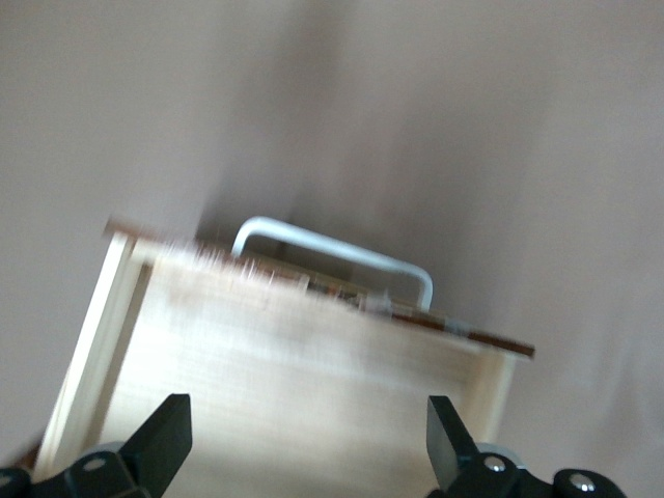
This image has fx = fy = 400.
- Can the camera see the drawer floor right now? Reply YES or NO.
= YES
